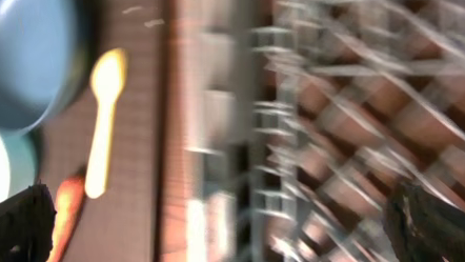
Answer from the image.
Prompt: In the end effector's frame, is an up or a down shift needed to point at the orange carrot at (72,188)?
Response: down

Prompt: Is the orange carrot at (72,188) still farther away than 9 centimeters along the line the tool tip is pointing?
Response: yes

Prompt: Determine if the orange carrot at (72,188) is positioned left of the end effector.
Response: yes

